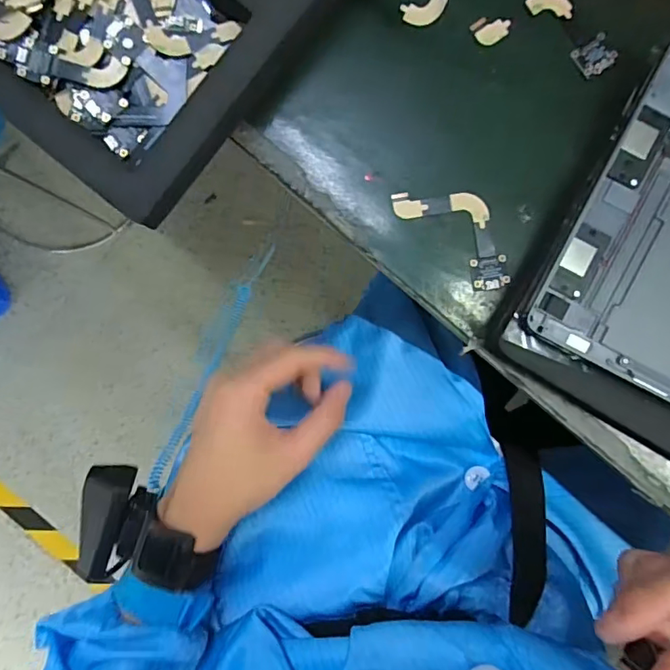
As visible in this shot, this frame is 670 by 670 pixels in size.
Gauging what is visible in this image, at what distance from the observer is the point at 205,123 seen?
0.26 meters

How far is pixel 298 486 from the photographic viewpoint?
14.47 inches

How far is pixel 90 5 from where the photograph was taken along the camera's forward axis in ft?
0.89

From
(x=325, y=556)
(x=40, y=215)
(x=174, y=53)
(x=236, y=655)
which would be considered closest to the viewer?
(x=174, y=53)

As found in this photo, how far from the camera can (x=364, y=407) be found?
385 mm

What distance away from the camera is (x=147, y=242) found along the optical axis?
101.9cm

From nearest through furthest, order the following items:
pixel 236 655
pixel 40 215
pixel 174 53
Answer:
pixel 174 53 → pixel 236 655 → pixel 40 215

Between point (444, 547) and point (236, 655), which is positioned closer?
point (236, 655)

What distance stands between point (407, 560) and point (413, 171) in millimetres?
256

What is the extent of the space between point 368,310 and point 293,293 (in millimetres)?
580

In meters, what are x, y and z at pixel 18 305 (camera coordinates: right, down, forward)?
(-0.635, -0.060, 1.020)

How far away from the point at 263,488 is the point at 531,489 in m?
0.22

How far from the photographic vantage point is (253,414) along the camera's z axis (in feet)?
1.04

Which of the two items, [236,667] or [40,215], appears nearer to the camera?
[236,667]

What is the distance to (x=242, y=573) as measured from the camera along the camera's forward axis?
35.3cm

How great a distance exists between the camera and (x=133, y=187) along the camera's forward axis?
26.4 cm

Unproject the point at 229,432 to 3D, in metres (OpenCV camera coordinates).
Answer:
(-0.065, 0.060, 0.312)

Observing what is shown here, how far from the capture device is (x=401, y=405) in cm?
37.7

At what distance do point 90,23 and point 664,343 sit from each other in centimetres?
34.9

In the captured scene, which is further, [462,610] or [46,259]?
[46,259]

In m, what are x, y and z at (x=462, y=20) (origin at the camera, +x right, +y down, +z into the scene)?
(0.072, -0.177, 0.287)

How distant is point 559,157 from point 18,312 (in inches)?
41.65

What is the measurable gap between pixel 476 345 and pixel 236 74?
19.5 centimetres
